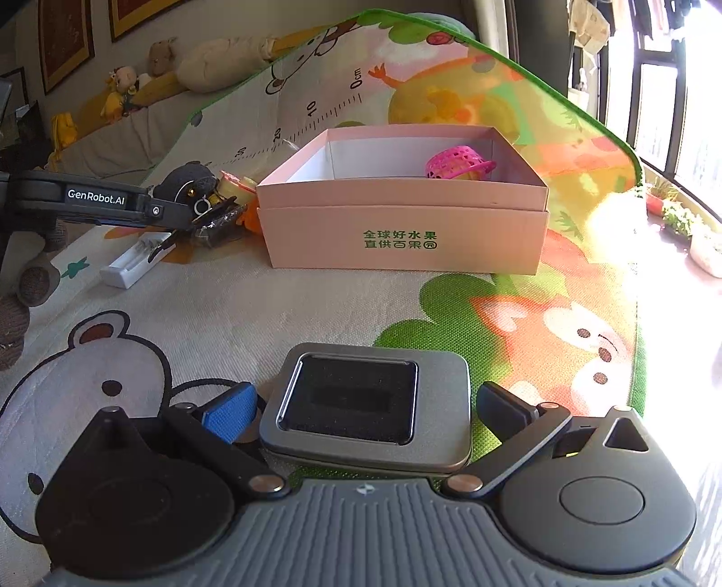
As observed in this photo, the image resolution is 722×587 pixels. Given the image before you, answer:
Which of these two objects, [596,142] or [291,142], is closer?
[596,142]

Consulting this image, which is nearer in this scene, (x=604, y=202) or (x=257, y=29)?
(x=604, y=202)

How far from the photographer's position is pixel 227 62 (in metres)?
0.872

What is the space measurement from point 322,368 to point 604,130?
43.3 cm

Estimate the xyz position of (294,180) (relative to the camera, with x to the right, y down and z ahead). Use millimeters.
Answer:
(-60, -107, 272)

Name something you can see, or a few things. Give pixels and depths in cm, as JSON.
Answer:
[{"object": "silver tin", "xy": [365, 406], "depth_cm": 12.3}]

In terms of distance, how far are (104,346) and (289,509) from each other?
23.4 cm

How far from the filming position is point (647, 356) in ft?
0.490

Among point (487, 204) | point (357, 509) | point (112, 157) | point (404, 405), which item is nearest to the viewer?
point (357, 509)

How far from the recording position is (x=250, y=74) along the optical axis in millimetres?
918

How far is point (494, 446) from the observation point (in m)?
0.120

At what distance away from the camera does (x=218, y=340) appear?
0.195 meters

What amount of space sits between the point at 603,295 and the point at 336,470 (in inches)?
8.33

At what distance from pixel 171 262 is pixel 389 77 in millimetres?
405

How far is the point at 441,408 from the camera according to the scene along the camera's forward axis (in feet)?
0.391

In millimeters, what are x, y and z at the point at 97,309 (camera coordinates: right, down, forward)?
(-239, 4, 233)

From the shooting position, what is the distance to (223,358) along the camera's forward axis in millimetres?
183

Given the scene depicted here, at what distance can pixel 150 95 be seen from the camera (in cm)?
104.1
